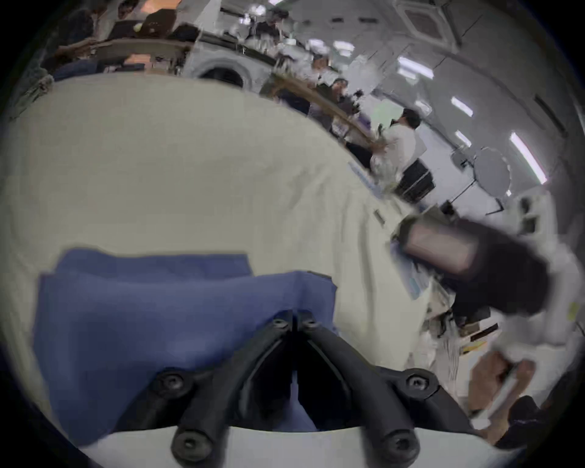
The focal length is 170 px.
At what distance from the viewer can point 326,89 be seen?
1.29 metres

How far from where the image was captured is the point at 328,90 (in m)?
1.30

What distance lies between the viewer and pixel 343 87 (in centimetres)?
130.3
